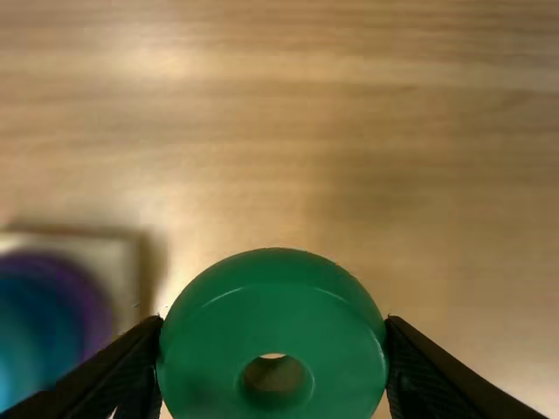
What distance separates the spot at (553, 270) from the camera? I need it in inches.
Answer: 7.0
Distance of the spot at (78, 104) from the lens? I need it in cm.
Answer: 18.1
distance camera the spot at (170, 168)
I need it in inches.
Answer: 7.2
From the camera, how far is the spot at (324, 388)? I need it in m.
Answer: 0.083
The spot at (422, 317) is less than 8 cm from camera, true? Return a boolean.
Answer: false
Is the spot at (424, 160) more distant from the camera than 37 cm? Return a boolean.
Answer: false
